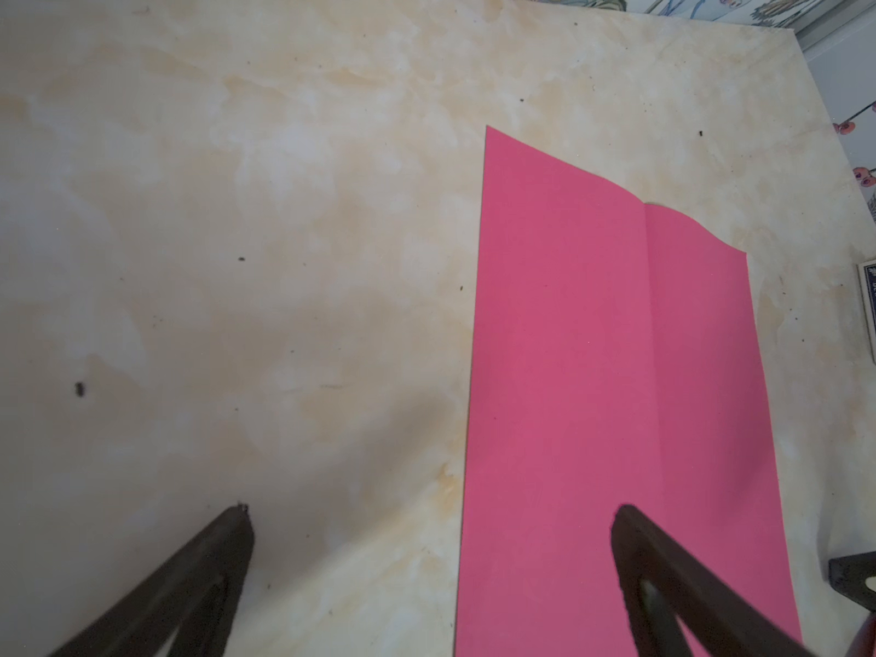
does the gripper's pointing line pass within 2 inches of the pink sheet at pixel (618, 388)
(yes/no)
No
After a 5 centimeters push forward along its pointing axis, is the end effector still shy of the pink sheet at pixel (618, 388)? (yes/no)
Yes
